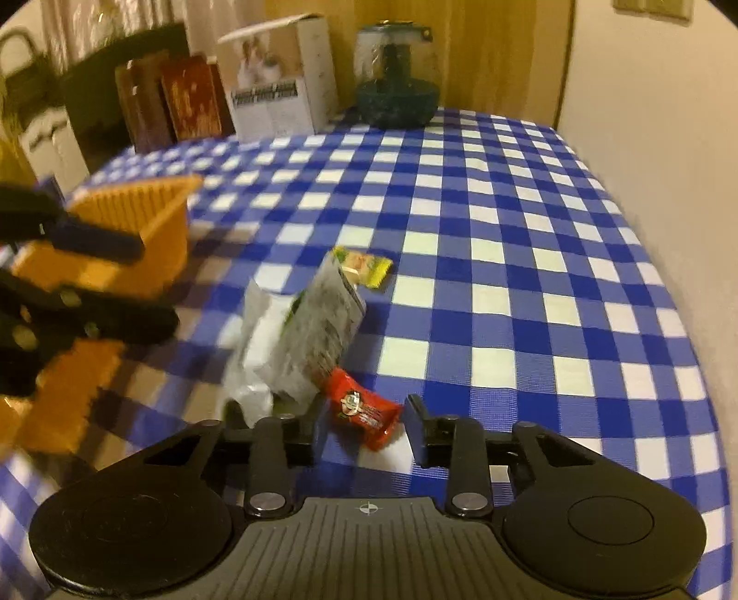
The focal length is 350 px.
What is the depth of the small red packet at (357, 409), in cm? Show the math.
Physical span ≈ 4.0 cm
Endpoints: (325, 390), (393, 432)
Span in the image = √((393 - 325)² + (432 - 390)²) = 80 px
Distance from the camera = focal length × physical span / span in the image = 350 × 4.0 / 80 = 17.5 cm
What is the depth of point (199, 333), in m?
0.23
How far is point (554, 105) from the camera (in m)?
0.45
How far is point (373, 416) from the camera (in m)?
0.16
